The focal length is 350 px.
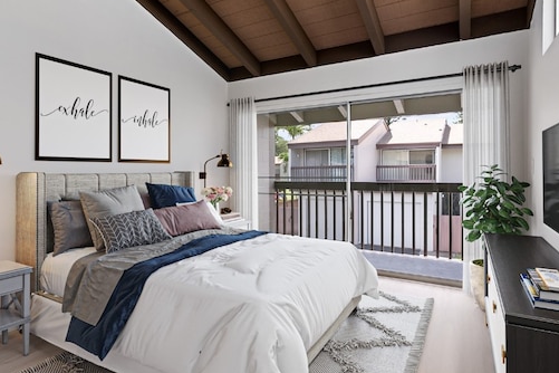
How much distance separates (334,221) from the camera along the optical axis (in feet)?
16.8

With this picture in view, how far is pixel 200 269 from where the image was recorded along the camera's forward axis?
2104 mm

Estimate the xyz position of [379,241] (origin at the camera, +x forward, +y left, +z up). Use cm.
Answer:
(496, -142, -77)

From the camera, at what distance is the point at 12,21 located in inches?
108

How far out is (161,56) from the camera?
4.03m

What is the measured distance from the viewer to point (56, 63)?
3.02 m

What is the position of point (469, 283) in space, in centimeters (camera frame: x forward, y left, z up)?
(348, -188, -95)

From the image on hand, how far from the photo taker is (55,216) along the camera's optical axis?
2762mm

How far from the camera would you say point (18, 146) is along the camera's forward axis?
111 inches

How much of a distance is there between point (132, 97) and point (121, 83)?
0.18 m

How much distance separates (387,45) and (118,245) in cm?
337

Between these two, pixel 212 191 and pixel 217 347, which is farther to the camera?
pixel 212 191

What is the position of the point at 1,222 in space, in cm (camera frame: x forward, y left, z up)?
(277, 216, -28)

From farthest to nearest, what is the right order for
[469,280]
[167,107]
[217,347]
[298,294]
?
1. [167,107]
2. [469,280]
3. [298,294]
4. [217,347]

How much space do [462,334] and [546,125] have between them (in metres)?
1.68

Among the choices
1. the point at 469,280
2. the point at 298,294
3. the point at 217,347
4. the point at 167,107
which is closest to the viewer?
the point at 217,347

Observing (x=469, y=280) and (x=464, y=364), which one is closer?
(x=464, y=364)

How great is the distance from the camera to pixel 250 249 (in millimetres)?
2554

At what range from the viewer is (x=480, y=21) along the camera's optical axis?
338cm

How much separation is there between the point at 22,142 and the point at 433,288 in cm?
405

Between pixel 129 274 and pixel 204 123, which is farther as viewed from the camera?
pixel 204 123

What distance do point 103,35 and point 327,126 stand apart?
280 cm

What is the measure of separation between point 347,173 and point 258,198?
136 centimetres
